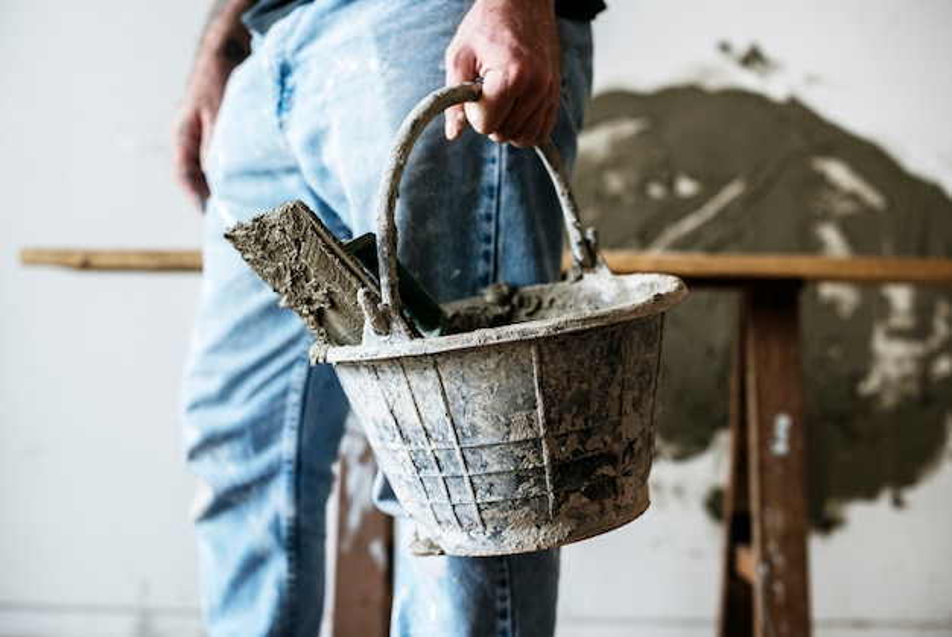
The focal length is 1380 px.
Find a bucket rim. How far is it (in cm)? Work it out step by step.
Location: (522, 329)
Edges: (330, 362), (686, 292)
Span in pixels = √((686 - 330)² + (362 - 292)²) = 363 px
Real span ≈ 32.0 cm
Distance = focal length · real span / span in pixels = 1380 · 32.0 / 363 = 121.7 cm
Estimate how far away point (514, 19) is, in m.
1.34
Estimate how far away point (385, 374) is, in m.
1.26
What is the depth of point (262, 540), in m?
1.69
